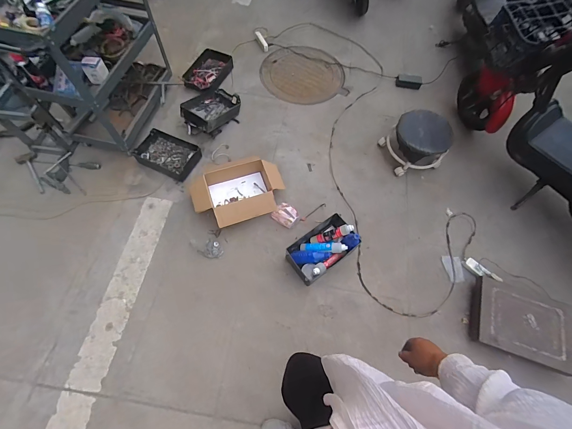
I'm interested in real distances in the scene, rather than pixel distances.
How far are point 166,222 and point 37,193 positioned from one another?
2.589 feet

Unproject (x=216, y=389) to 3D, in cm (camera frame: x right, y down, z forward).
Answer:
(-29.3, 74.3, 121.3)

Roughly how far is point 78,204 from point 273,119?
4.108ft

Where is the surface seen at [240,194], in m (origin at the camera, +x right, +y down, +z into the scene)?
(-0.255, -0.115, 1.600)

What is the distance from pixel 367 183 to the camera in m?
1.743

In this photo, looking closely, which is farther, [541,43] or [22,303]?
[22,303]

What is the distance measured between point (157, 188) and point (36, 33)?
31.18 inches

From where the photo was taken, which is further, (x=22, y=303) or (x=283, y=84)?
(x=283, y=84)

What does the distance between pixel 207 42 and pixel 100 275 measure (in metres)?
1.770

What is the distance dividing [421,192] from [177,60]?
1.867 metres

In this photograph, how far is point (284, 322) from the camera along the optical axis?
134.9 cm

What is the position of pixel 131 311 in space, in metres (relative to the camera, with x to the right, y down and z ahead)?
(-0.721, 0.451, 1.333)

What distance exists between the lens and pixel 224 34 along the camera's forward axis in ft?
7.216

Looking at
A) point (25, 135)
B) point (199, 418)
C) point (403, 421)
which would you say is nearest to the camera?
point (403, 421)

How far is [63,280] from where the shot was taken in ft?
4.565

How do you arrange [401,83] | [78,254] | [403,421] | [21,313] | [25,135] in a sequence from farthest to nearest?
[401,83], [25,135], [78,254], [21,313], [403,421]

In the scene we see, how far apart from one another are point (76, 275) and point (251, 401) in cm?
103.2

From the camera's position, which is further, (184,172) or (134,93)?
(134,93)

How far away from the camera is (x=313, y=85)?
206.6cm

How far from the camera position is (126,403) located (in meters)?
1.180

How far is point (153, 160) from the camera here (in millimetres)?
1677

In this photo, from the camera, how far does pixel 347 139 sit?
183.7cm

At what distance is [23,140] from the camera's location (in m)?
1.684
